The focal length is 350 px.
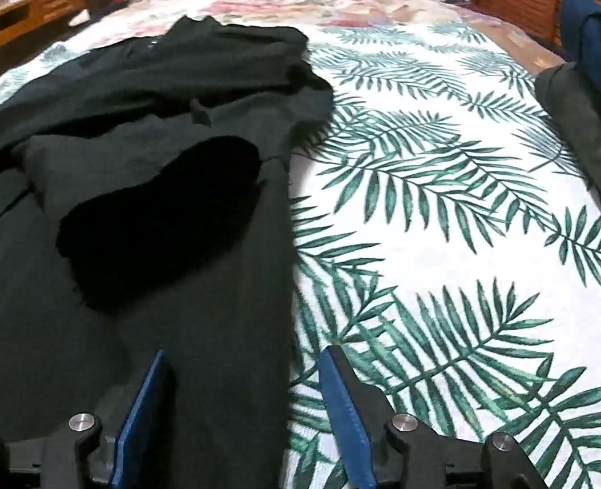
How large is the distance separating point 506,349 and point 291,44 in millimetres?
372

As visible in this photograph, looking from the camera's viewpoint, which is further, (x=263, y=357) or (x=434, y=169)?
(x=434, y=169)

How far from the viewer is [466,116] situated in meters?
0.288

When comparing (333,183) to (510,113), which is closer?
(333,183)

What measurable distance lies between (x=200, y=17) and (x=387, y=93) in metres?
0.694

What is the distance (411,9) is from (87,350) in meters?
0.899

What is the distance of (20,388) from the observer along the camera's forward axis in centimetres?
10.0

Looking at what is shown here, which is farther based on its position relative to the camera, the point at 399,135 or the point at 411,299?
the point at 399,135

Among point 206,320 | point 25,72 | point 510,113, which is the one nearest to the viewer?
point 206,320

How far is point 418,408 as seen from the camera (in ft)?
0.363

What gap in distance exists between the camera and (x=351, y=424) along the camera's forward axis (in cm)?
8.0

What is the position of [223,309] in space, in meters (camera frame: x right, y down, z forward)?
(-0.030, 0.026, 0.135)

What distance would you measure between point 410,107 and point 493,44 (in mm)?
302

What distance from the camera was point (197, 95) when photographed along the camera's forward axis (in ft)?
0.908

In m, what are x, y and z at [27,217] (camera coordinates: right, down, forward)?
(-0.167, -0.019, 0.169)

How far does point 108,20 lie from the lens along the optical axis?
0.961m

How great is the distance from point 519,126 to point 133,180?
31.8 centimetres

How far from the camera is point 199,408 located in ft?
0.345

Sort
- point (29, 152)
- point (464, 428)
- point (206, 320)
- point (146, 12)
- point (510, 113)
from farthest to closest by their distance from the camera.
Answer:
point (146, 12), point (510, 113), point (29, 152), point (206, 320), point (464, 428)

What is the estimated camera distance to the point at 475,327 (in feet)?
0.446

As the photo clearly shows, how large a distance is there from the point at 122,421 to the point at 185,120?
0.239 meters

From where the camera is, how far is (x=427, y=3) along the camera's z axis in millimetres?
698

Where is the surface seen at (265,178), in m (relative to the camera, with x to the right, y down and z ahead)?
(-0.019, -0.036, 0.188)
